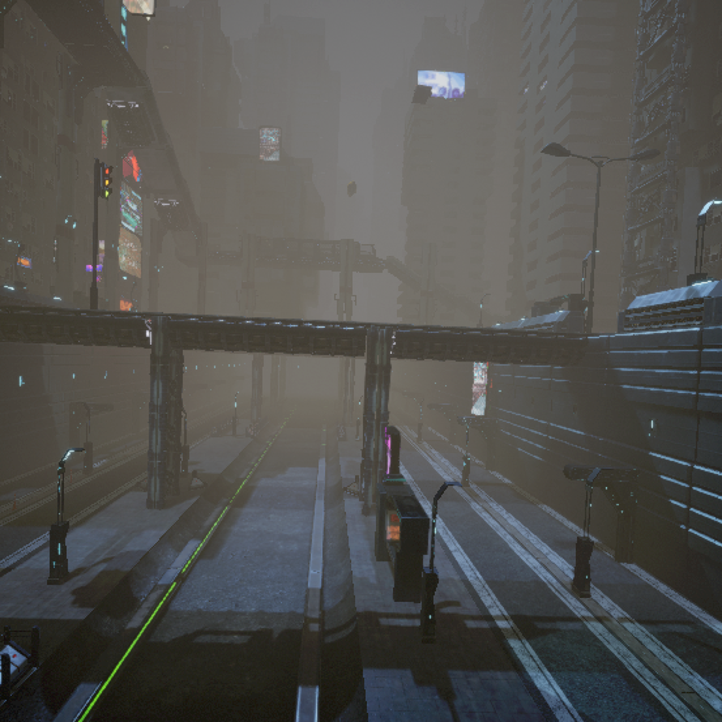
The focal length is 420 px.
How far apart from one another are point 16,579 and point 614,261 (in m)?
67.1

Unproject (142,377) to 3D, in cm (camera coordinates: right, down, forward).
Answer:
(-2763, 225, 5148)

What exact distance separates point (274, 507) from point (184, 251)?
54654 millimetres

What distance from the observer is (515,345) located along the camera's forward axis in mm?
26961

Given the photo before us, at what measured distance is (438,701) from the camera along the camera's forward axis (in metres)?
12.0

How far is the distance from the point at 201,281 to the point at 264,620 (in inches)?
2233

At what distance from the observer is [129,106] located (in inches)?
1825

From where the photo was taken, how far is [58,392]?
35112 mm

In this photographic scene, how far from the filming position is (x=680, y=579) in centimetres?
1925

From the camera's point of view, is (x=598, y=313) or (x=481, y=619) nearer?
(x=481, y=619)

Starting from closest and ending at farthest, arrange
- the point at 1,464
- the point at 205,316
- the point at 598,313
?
the point at 205,316
the point at 1,464
the point at 598,313

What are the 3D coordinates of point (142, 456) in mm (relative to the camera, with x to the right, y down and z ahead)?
(-20495, 9004, 37932)

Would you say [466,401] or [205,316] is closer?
[205,316]

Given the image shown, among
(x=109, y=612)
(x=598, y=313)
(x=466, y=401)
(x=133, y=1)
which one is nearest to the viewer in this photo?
(x=109, y=612)

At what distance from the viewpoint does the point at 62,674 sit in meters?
12.6

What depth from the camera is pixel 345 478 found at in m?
34.4

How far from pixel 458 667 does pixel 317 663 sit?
464 cm

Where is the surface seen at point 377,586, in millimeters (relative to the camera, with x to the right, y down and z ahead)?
(708, 9930, 18013)

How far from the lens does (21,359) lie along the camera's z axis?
99.5ft

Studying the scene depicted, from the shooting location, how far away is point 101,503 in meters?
25.7

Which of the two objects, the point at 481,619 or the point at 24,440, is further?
the point at 24,440

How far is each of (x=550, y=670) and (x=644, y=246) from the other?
41.9 m

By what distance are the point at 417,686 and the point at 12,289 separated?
38541mm
